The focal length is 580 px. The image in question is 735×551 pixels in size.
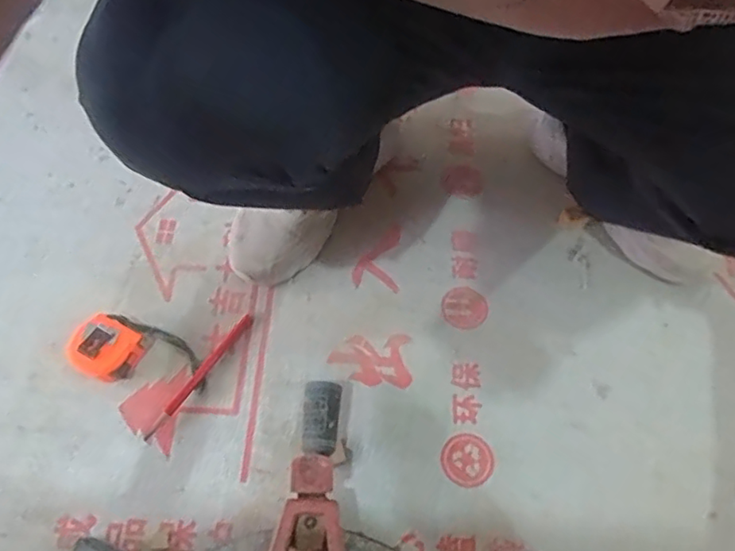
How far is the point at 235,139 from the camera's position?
32.6cm

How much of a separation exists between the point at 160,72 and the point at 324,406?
1.183ft

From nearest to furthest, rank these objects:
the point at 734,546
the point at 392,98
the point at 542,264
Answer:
the point at 392,98
the point at 734,546
the point at 542,264

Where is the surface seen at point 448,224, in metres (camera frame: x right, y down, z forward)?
(0.100, -0.063, 0.715)

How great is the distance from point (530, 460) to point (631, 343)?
17.8cm

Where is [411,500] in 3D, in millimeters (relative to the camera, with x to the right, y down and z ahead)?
(45, 226, 580)

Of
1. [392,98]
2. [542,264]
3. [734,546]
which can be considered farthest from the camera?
[542,264]

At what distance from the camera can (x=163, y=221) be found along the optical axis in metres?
0.709

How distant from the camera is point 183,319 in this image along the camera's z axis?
0.657 metres

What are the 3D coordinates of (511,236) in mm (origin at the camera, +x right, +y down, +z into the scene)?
(177, -48, 709)

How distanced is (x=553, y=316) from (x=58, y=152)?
63.6cm

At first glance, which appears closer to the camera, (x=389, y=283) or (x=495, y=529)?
(x=495, y=529)

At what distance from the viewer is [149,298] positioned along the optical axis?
66.5 cm

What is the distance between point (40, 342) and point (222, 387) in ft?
0.674

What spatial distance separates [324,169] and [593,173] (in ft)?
1.219

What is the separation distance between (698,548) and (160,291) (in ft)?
2.043

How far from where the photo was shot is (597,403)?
61.7 cm

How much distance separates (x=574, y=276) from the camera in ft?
2.248

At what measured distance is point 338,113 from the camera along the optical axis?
36.3cm

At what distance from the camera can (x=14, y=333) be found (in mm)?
632

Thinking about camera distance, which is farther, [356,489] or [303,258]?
[303,258]

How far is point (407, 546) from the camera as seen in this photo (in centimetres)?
56.1

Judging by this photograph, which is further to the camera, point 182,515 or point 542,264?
point 542,264
